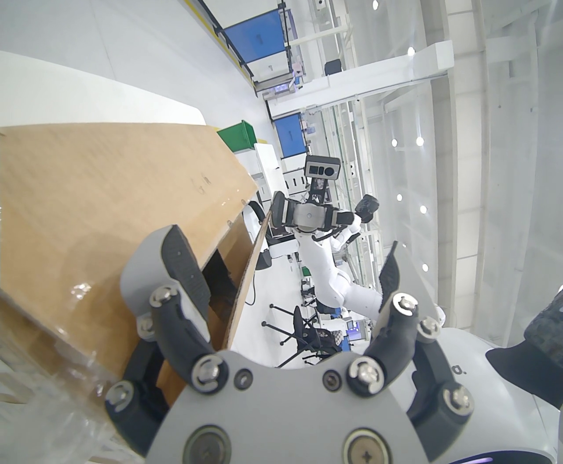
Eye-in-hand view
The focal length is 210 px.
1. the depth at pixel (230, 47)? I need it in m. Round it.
3.5
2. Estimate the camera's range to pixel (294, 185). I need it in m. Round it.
3.4
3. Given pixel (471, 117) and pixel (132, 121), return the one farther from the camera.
pixel (471, 117)
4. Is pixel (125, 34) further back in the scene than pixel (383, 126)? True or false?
false
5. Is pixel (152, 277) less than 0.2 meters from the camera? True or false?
true
